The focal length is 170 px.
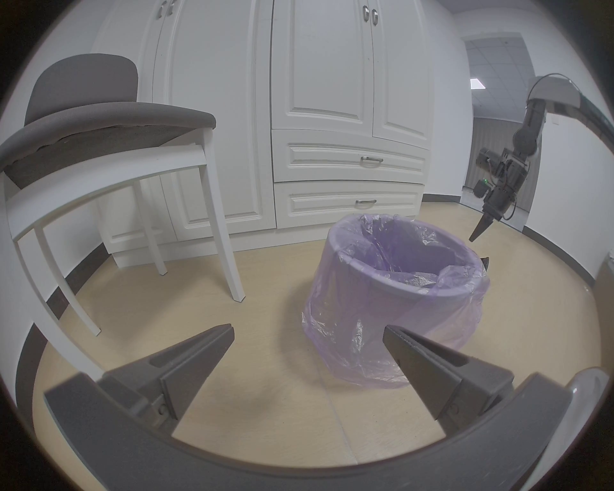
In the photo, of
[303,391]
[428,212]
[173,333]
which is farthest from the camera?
[428,212]

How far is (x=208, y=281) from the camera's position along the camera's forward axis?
49.5cm

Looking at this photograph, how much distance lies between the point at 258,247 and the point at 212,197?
40.9cm

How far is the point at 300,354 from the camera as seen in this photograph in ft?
0.996

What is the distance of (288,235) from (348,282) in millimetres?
539

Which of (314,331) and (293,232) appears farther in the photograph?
(293,232)

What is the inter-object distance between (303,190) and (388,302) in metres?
0.542

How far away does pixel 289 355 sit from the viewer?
0.302m

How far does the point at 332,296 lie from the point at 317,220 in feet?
1.731

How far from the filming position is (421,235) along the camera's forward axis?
0.281 m

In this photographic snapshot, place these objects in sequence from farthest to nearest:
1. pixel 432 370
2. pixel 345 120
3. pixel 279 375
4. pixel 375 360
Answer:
pixel 345 120 → pixel 279 375 → pixel 375 360 → pixel 432 370

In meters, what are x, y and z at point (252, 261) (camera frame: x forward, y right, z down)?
(0.607, -0.204, 0.056)

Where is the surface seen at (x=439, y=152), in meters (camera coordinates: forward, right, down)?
(1.311, 1.408, -0.997)

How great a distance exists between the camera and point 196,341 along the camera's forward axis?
6.4cm

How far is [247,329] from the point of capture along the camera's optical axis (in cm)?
35.2

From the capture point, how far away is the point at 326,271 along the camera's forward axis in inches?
8.07

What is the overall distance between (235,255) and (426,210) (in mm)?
1506

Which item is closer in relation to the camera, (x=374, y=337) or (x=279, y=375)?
(x=374, y=337)

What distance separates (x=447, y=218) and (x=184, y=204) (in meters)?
1.720

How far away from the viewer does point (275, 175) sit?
1.819ft

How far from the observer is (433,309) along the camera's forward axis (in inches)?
5.14

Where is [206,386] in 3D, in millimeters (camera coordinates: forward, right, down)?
(226, -190, 268)

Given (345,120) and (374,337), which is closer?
(374,337)
